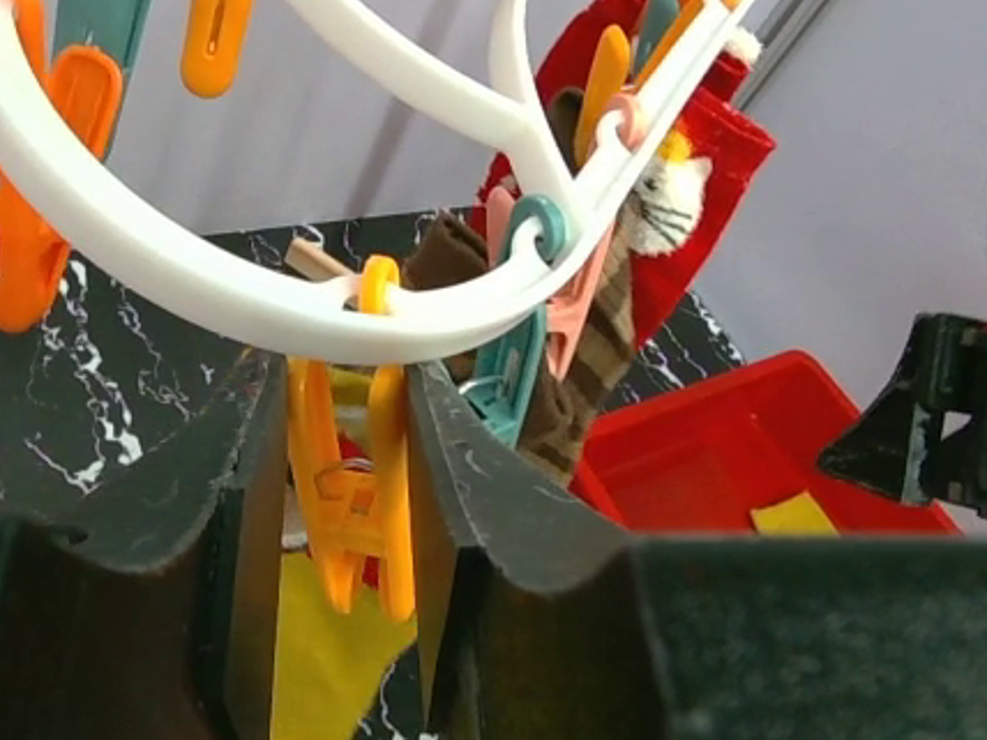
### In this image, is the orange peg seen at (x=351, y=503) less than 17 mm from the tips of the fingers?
No.

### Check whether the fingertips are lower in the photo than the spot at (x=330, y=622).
No.

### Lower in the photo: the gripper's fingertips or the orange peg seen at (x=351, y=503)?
The orange peg seen at (x=351, y=503).

